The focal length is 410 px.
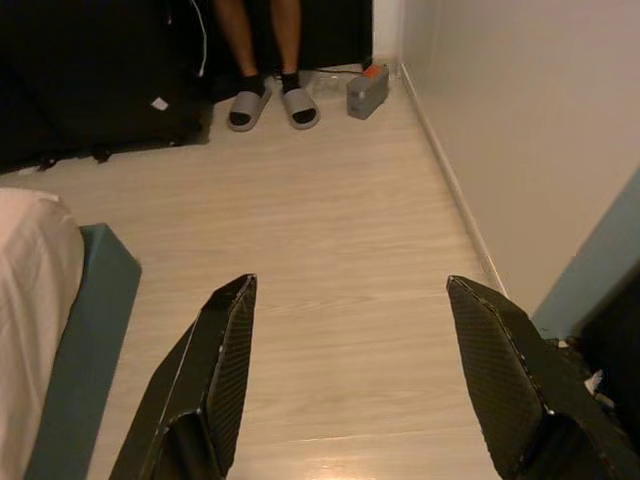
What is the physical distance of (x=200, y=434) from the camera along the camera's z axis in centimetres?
7.0

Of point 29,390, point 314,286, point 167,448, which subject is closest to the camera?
point 167,448

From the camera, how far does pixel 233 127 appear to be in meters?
1.400

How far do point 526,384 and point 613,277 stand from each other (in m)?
0.737

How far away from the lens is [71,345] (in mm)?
759

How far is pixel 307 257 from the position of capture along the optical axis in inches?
41.10

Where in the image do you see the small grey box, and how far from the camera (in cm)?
(368,91), 134.5 cm

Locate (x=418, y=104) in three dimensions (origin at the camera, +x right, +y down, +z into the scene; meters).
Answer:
(0.311, -0.422, 1.307)

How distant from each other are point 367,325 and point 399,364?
0.355 feet

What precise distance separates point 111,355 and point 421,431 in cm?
66.5

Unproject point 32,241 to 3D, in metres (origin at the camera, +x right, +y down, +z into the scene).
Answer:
(-0.485, 0.008, 0.688)

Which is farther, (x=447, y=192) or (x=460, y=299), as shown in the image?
(x=447, y=192)

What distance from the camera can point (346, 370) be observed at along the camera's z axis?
33.67 inches

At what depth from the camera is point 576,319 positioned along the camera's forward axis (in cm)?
77.7

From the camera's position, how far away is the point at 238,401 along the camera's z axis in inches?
3.41

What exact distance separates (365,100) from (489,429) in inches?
53.51

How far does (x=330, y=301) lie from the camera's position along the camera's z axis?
37.70 inches

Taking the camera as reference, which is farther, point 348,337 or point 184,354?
point 348,337
